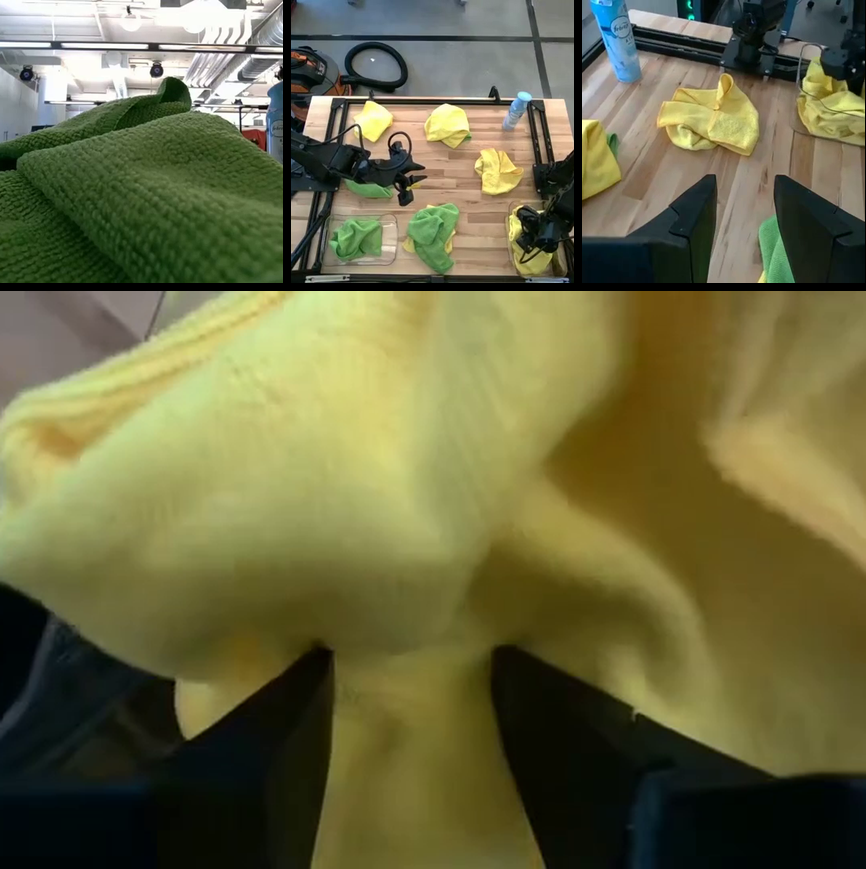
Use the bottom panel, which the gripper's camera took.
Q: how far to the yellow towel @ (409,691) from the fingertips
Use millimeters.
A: 6 mm
